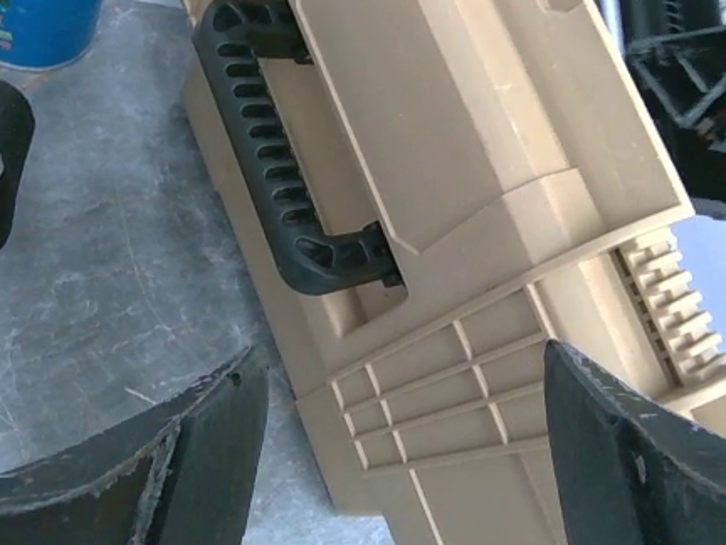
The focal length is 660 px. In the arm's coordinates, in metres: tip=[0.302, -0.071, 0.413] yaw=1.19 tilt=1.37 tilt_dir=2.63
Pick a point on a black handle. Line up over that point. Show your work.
Black handle: at (241, 31)
Going straight down, the gripper lands at: (97, 518)
Error right in the image ≈ -0.027 m, after correcting for the viewing angle (in raw pixels, the point is right of the landing spot)
Error up in the image ≈ 0.171 m
Image right, in the arm's axes = (cos(yaw), sin(yaw)) = (cos(1.19), sin(1.19)) = (0.372, 0.928)
Image up, in the arm's axes = (-sin(yaw), cos(yaw)) = (-0.928, 0.372)
Move = error right · image right + error up · image up = -0.027 · (0.372, 0.928) + 0.171 · (-0.928, 0.372) = (-0.169, 0.039) m
Goal = tip + move = (0.302, -0.071) + (-0.169, 0.039) = (0.133, -0.032) m
Length of the move = √((-0.169)² + 0.039²) = 0.173 m
Lined up before the move (within 0.02 m)? 0.173 ≥ 0.02, so no
